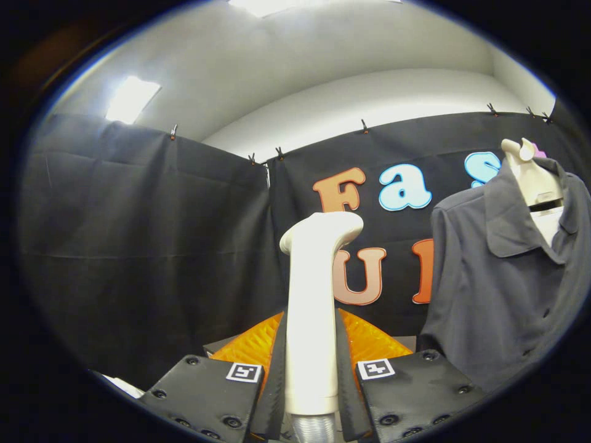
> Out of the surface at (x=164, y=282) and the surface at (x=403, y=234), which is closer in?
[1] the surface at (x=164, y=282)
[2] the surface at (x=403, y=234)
1
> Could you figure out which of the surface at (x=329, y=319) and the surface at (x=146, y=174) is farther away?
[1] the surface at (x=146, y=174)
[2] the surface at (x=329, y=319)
1
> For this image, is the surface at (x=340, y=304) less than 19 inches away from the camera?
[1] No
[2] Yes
1
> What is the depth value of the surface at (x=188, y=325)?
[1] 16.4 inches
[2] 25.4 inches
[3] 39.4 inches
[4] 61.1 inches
2
